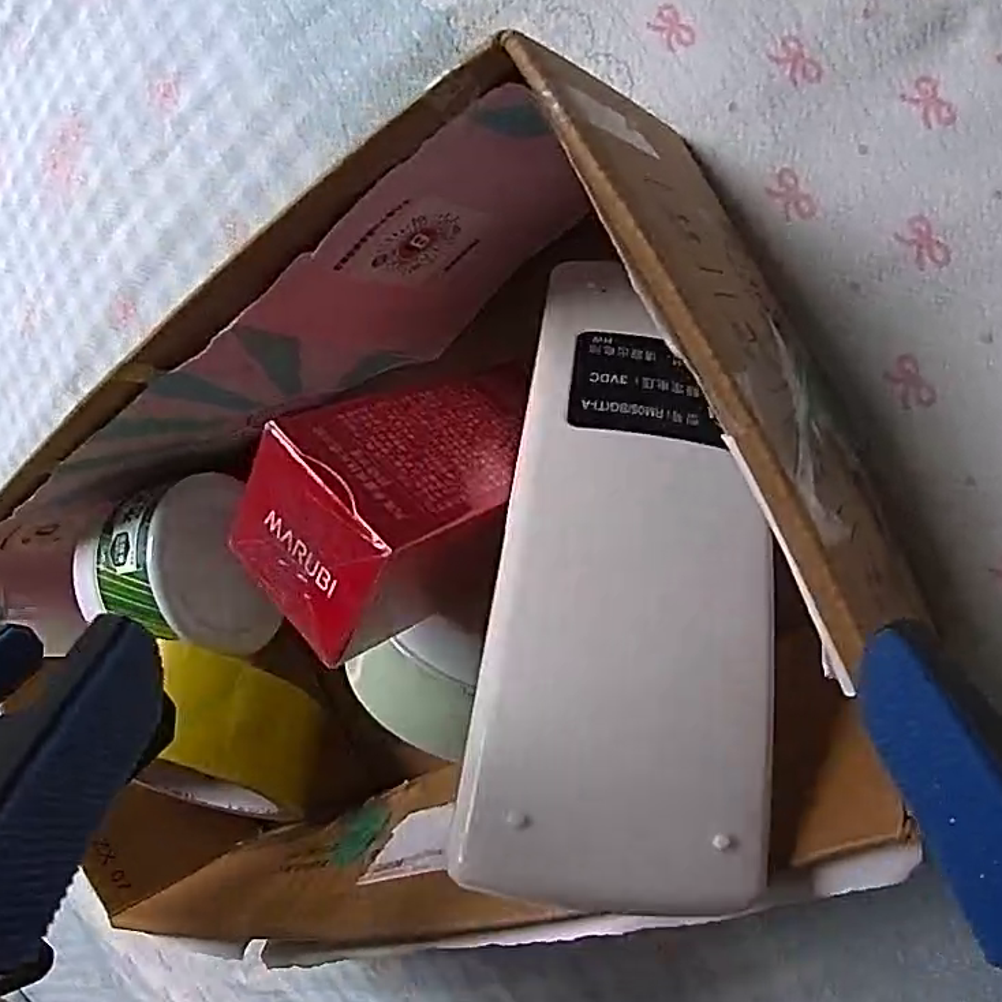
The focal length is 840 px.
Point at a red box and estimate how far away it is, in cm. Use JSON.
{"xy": [369, 513], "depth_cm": 16.9}
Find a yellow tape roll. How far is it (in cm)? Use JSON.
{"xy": [247, 729], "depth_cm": 26.0}
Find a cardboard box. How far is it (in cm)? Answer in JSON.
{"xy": [316, 882], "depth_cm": 23.1}
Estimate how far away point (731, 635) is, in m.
0.154
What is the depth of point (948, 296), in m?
0.198
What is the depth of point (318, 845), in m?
0.265
